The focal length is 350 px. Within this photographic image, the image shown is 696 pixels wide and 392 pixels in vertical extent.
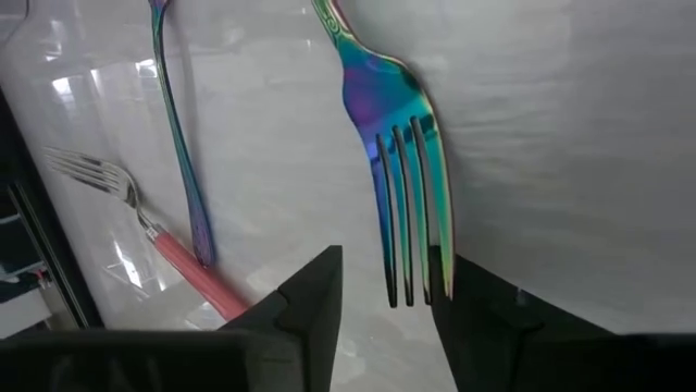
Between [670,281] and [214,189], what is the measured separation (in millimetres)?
169

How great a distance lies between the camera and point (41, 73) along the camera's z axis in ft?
0.822

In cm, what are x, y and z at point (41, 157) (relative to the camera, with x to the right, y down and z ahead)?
(-28.9, -3.8, 32.6)

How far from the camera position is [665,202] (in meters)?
0.072

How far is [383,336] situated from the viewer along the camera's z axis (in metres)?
0.137

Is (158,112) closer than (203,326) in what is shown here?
Yes

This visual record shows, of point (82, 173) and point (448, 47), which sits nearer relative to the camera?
point (448, 47)

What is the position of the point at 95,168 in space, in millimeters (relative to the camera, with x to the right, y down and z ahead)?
(-184, -21, 252)

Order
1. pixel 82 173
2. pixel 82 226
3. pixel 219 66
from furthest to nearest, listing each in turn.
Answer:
pixel 82 226
pixel 82 173
pixel 219 66

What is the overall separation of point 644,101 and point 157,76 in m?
0.183

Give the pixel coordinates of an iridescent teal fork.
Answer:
[380, 108]

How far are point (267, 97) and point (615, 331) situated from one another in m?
0.127

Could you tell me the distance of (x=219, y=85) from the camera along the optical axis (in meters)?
0.142

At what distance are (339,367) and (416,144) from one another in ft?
0.385

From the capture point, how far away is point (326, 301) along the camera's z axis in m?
0.073

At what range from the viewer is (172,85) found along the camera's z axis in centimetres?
16.1

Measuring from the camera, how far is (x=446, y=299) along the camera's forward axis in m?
0.089

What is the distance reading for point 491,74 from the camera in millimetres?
83
